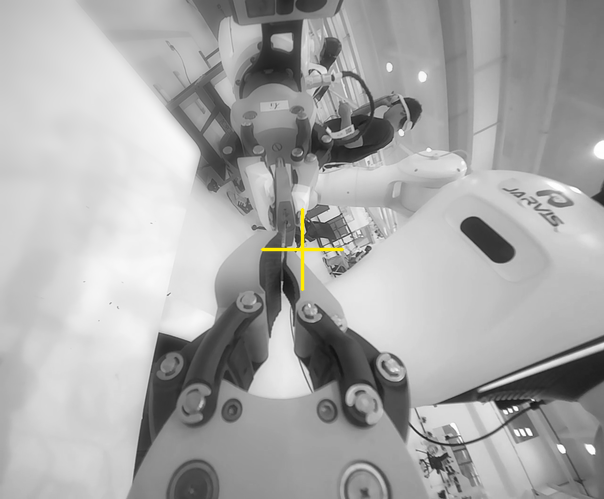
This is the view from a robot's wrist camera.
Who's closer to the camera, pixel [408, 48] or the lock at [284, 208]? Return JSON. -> {"estimate": "lock at [284, 208]"}
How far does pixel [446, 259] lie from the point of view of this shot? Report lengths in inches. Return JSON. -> {"estimate_in": 10.3}
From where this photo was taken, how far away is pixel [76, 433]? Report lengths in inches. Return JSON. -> {"estimate_in": 6.7}
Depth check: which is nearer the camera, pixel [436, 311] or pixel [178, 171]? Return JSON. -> {"estimate": "pixel [436, 311]"}
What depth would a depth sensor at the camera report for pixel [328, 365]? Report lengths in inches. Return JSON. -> {"estimate_in": 3.0}
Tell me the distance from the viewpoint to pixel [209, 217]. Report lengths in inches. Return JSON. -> {"estimate_in": 70.6}
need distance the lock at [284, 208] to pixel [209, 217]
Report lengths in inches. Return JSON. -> {"estimate_in": 70.1}
